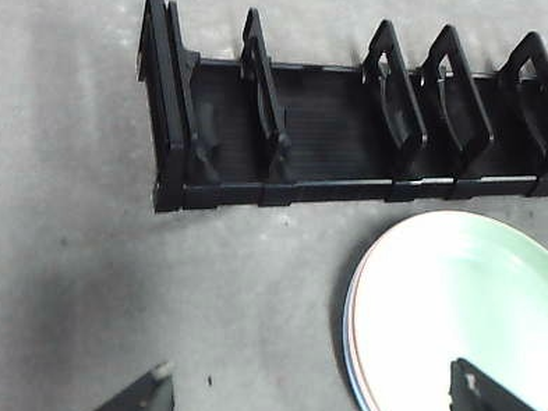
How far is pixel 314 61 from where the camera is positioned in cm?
52.6

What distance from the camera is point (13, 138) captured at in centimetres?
42.3

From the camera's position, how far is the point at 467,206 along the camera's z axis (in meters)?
0.50

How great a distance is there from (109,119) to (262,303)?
166 mm

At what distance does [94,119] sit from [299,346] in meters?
0.21

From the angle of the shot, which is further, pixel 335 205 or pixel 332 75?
pixel 332 75

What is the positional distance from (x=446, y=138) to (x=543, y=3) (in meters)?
0.26

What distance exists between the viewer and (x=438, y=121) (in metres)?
0.49

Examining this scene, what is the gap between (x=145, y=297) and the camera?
1.295 feet

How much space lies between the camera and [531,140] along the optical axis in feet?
1.68

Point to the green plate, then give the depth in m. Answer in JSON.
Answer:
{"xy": [491, 339], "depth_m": 0.446}

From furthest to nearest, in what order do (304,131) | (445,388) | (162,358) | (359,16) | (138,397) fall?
1. (359,16)
2. (304,131)
3. (445,388)
4. (162,358)
5. (138,397)

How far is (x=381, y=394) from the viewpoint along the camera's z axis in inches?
15.51

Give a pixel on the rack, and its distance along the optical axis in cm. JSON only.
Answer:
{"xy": [399, 117], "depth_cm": 46.7}

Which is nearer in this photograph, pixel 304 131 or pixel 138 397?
pixel 138 397

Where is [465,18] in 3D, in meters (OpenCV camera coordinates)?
(0.182, -0.178, 0.601)

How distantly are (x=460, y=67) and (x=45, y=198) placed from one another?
0.31 metres

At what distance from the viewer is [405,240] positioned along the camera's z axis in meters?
0.45

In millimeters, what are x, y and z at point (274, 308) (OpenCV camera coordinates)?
(0, 68, 413)
